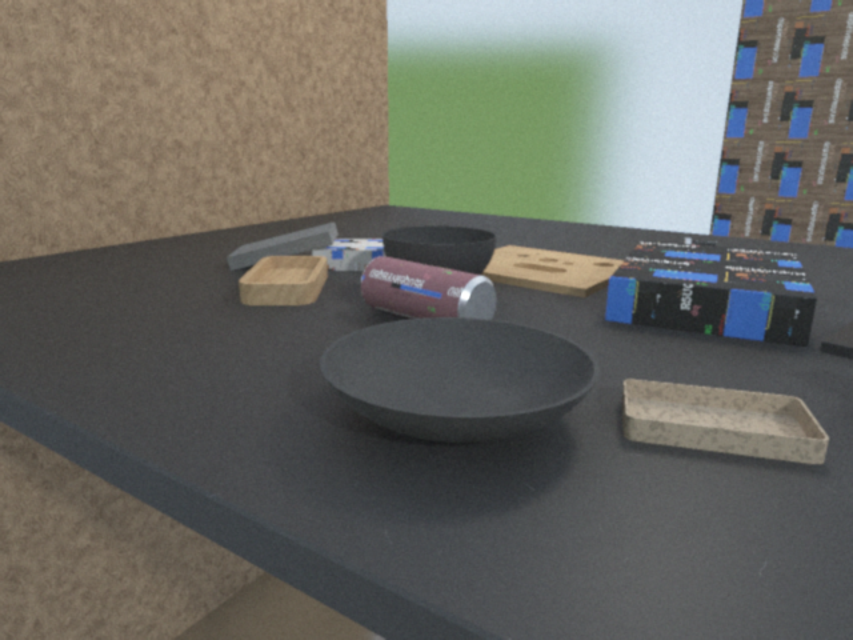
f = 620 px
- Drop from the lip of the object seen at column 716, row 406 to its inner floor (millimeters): 13
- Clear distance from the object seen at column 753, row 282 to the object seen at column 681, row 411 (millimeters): 164
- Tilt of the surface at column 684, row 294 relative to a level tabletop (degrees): 90
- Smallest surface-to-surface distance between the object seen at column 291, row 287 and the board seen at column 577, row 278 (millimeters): 142
